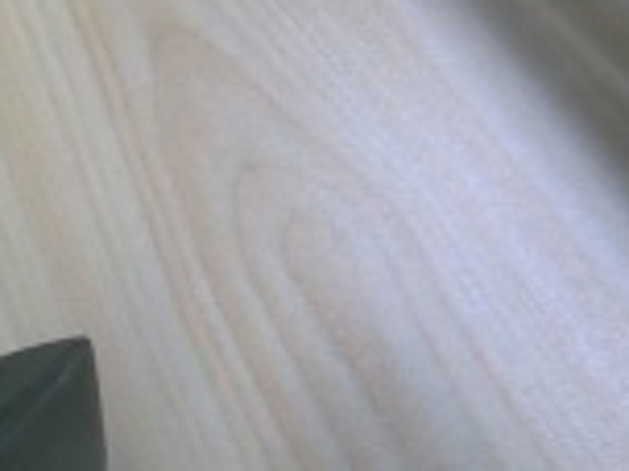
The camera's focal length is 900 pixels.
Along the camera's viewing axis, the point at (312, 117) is 157 millimetres out.
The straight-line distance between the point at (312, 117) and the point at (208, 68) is 24 millimetres.
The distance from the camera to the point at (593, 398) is 120 millimetres.
